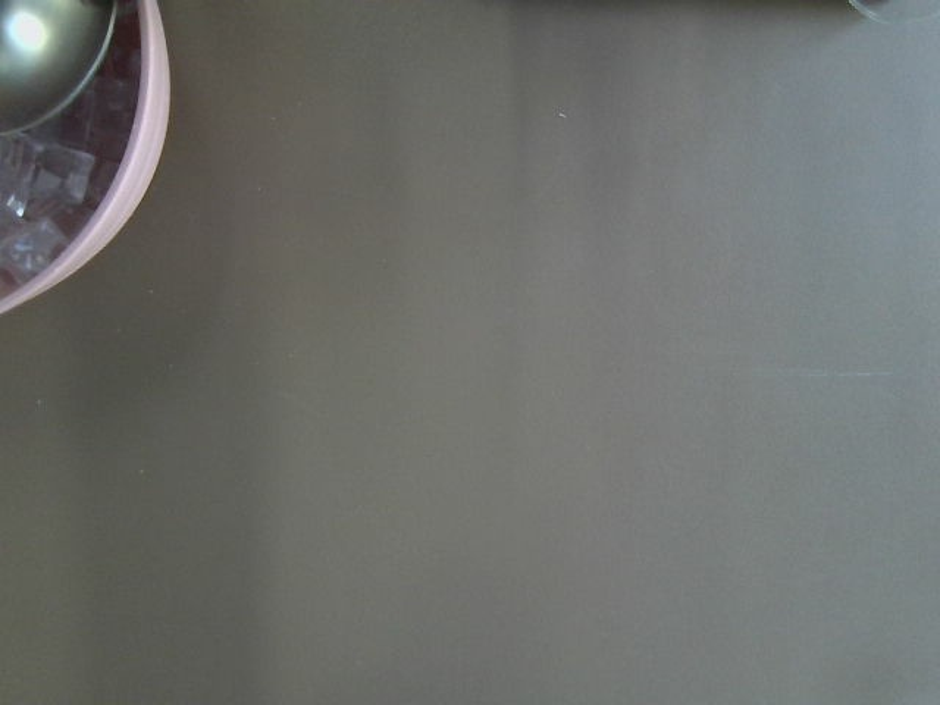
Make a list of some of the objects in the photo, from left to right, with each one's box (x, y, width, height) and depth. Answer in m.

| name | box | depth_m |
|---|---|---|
| metal ladle | [0, 0, 116, 134] | 0.213 |
| pink bowl | [0, 0, 170, 314] | 0.235 |
| clear ice cube | [0, 219, 69, 64] | 0.257 |
| clear ice cube | [0, 134, 41, 83] | 0.254 |
| clear ice cube | [31, 145, 64, 59] | 0.255 |

